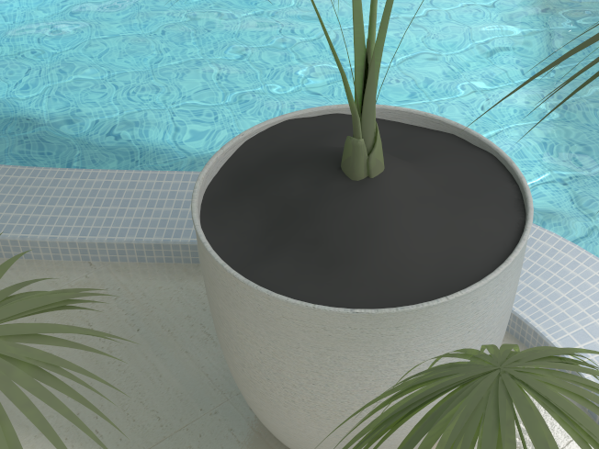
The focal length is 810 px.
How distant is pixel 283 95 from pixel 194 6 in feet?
3.51

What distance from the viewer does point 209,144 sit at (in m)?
3.36

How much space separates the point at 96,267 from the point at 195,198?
3.04 feet

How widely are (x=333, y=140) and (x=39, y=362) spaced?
2.66ft

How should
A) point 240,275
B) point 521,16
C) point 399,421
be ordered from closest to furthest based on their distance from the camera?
point 399,421, point 240,275, point 521,16

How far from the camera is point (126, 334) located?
7.22 ft

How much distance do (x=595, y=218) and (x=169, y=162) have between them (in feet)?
5.41

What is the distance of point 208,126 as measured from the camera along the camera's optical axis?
346 cm

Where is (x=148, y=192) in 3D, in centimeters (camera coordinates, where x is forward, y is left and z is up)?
(255, 46, 10)

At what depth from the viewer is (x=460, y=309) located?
1.39 m

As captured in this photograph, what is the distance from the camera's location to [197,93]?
12.1ft

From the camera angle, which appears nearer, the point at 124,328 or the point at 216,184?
the point at 216,184

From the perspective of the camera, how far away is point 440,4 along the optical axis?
4.37 meters

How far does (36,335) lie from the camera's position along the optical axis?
1.15 meters

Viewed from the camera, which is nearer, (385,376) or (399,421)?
(399,421)

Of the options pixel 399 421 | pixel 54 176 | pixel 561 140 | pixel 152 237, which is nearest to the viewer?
pixel 399 421

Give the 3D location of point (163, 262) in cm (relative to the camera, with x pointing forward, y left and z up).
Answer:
(241, 39, -11)

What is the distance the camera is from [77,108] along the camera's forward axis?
11.8 ft

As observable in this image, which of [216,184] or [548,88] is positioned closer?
[216,184]

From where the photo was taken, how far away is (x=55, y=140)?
11.2 feet

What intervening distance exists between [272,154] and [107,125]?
1.96 metres

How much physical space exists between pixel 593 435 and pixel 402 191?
682 millimetres

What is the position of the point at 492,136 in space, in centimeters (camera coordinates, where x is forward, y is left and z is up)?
(335, -81, 37)
